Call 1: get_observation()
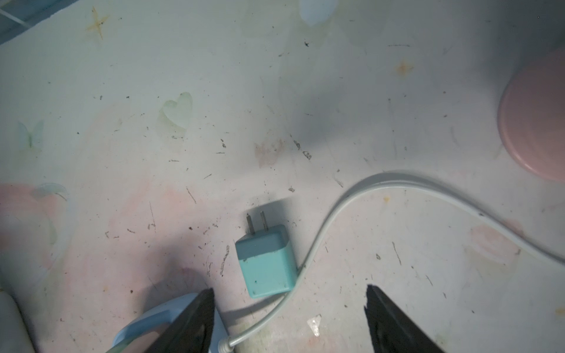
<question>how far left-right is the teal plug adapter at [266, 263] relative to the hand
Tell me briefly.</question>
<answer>My estimate is 1.5 centimeters to the left.</answer>
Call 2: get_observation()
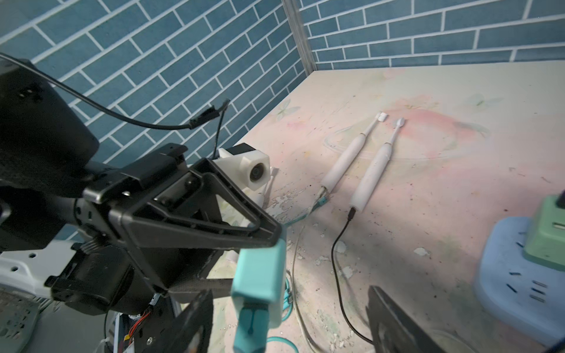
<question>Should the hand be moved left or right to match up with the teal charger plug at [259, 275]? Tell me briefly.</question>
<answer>Looks like left.</answer>
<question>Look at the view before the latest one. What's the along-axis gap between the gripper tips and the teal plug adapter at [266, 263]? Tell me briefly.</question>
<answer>Around 5.1 centimeters to go.</answer>
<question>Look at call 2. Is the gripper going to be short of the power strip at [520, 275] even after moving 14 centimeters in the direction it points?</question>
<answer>No</answer>
